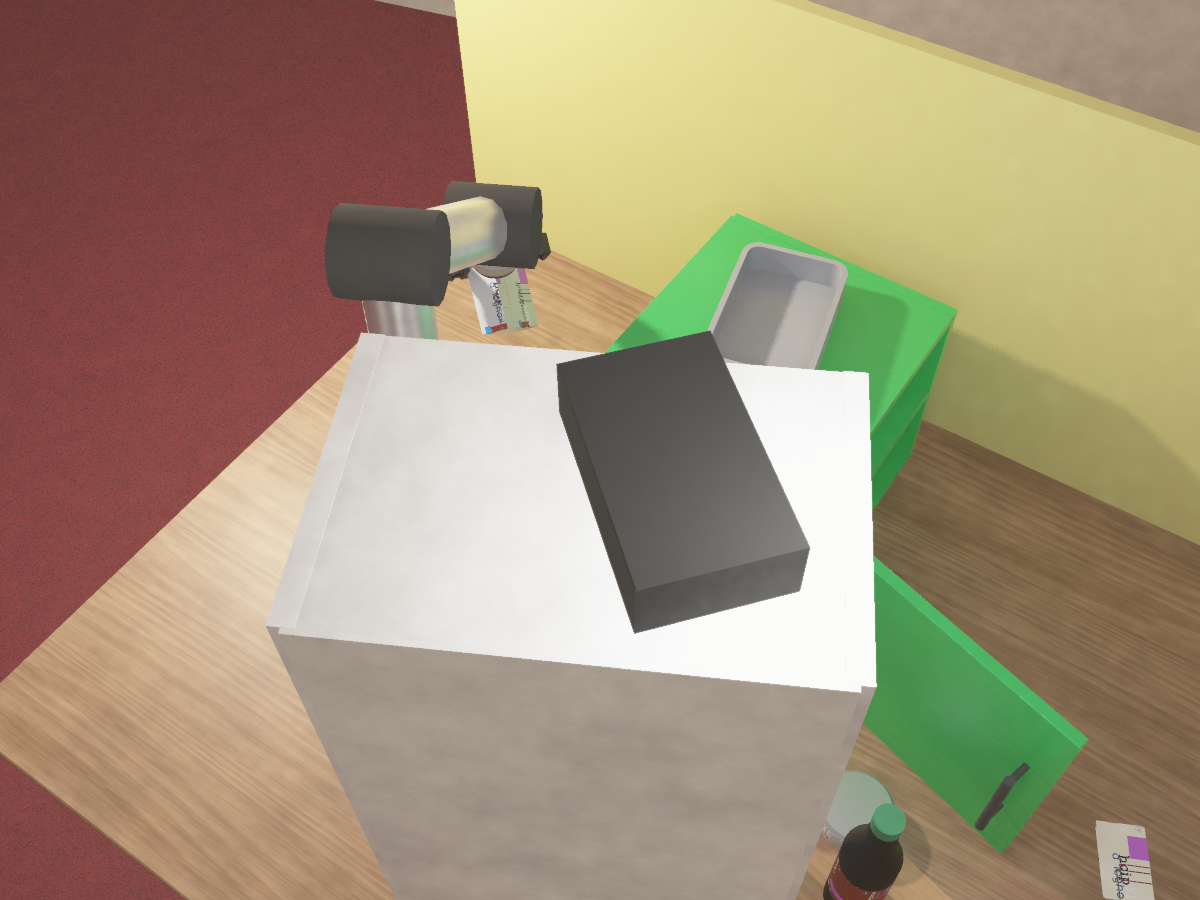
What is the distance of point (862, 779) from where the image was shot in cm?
133.3

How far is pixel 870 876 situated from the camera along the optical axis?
1.157 meters

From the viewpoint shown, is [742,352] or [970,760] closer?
[970,760]

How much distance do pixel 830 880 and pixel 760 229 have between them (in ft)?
2.546

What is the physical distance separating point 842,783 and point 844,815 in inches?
1.43

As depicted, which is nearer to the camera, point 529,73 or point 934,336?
point 934,336

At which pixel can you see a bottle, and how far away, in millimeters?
(868,858), 1147 millimeters

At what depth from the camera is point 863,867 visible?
1.156m

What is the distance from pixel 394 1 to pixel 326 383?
7.414ft

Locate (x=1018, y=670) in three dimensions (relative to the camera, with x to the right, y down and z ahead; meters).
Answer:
(0.508, 0.268, 1.451)

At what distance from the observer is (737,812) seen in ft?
2.460

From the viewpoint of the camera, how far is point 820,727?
0.641 metres

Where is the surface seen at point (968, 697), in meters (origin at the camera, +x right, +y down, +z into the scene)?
(0.368, 0.247, 1.193)

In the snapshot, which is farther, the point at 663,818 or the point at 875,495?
the point at 875,495

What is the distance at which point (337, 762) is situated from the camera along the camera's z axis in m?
0.771

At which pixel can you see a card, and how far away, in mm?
(1123, 861), 1309 mm

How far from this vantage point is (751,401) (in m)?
0.720

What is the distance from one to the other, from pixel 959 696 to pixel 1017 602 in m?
0.349

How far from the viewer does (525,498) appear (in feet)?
2.228
